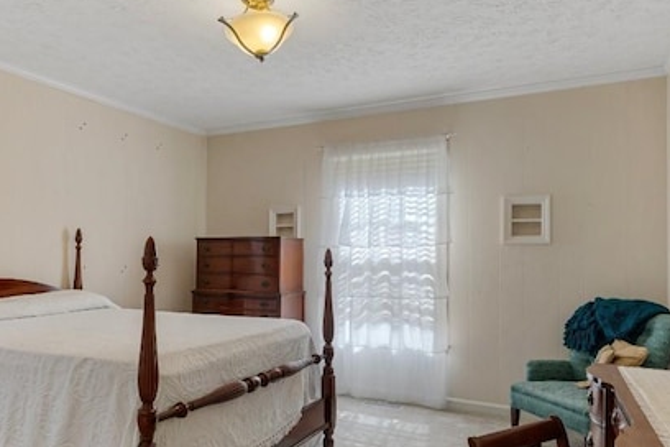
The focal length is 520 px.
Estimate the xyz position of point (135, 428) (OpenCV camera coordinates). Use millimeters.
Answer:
(-708, 725, 1767)

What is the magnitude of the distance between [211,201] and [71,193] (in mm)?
1768

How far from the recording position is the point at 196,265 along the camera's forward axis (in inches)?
211

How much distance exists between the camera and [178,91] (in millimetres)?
4328

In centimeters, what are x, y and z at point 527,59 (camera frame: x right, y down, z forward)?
(131, -112, 382)

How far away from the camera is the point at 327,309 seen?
320cm

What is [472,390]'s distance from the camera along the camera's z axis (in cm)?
443

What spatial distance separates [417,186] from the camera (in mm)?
4624

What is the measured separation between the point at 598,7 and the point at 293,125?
288cm

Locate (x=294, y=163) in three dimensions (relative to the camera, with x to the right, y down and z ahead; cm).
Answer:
(-42, -59, 523)

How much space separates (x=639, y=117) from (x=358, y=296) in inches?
100

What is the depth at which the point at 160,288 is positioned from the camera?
5.00 m

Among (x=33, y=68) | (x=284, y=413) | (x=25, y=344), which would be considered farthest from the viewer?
(x=33, y=68)

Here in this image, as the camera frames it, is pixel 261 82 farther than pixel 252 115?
No

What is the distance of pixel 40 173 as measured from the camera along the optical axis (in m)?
3.82

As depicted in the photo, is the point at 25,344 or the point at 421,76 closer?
the point at 25,344

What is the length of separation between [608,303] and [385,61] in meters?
2.27

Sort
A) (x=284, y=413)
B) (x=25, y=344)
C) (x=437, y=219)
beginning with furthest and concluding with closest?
(x=437, y=219) → (x=284, y=413) → (x=25, y=344)

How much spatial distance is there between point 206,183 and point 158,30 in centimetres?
266

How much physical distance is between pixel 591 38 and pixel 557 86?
0.83 m

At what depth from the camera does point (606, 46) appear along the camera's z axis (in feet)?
11.8

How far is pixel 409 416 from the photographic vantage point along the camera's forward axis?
13.9ft

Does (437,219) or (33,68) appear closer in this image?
(33,68)
